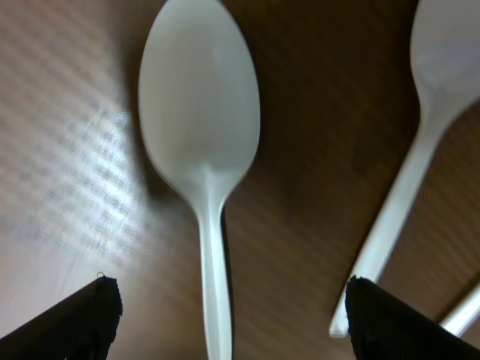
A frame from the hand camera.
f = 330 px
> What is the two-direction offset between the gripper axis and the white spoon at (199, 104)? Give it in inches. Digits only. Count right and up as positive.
[-0.3, 1.9]
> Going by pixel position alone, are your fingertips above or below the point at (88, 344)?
above
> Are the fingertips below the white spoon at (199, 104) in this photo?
yes
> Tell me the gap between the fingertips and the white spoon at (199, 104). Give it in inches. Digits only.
2.3
